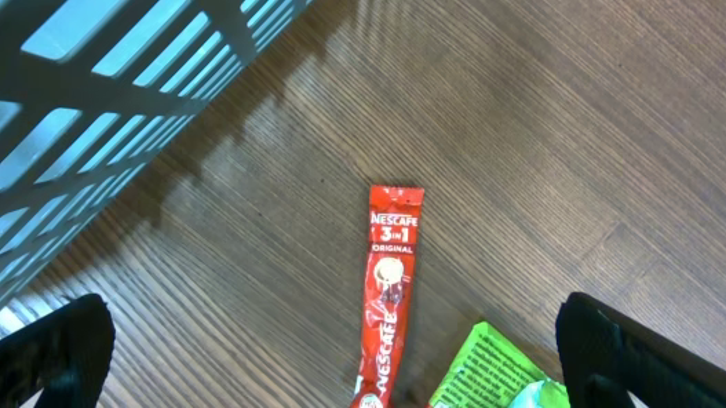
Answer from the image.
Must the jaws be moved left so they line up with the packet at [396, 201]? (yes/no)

no

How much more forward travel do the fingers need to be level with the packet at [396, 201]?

17.4 centimetres

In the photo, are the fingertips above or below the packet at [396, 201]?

below

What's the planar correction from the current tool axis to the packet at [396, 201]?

right 3.7 centimetres, down 7.7 centimetres

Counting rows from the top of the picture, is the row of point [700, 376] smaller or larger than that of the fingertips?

larger

